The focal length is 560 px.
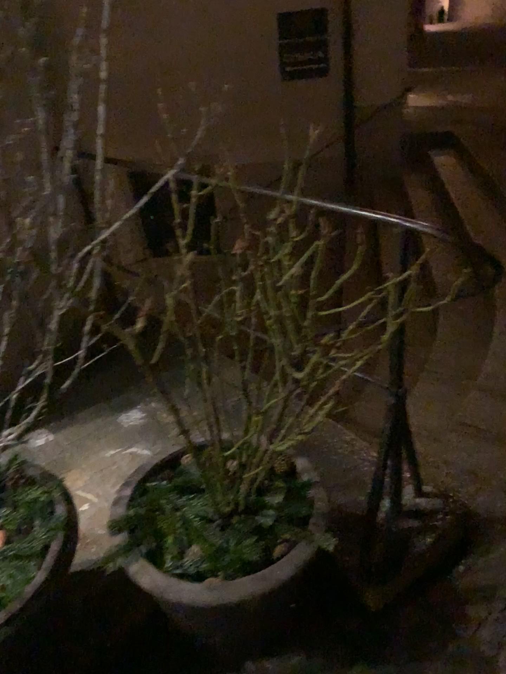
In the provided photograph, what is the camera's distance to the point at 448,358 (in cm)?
310

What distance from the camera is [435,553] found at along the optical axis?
61.9 inches

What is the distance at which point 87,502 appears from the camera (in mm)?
1511

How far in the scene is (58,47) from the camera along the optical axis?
3.28 feet

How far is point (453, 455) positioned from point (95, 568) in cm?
150

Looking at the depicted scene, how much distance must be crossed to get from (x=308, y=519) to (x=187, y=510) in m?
0.27

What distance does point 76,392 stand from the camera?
2.29 m

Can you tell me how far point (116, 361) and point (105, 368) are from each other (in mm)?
67

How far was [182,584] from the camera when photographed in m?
1.13

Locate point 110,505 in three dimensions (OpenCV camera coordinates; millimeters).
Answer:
(-432, 539, 1721)

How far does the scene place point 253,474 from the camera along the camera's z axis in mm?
1236

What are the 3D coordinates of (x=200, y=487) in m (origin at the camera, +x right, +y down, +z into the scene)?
(-0.12, 0.37, 1.32)

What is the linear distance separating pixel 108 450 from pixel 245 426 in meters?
0.99

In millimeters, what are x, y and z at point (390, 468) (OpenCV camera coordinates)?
(398, 400, 1617)

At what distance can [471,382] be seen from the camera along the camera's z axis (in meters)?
2.64

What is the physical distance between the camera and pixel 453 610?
145cm
